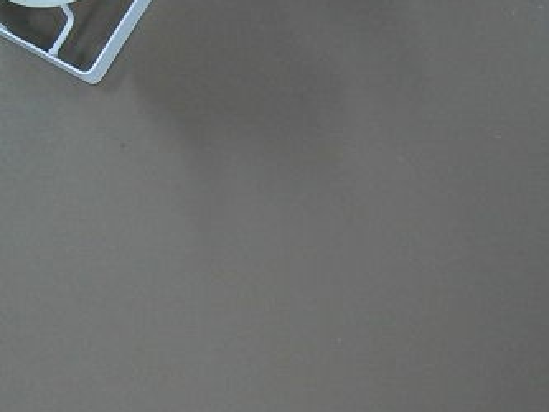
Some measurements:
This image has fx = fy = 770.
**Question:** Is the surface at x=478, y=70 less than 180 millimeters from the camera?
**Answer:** no

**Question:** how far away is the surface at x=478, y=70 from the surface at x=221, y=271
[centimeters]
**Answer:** Straight line: 18.0 centimeters.

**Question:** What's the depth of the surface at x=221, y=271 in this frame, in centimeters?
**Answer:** Estimated at 41.2 centimeters.

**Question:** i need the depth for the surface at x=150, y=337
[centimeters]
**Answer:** It's roughly 40.8 centimeters from the lens.

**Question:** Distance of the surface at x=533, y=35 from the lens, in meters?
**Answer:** Around 0.425 meters.

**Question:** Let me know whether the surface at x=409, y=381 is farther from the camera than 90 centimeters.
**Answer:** no

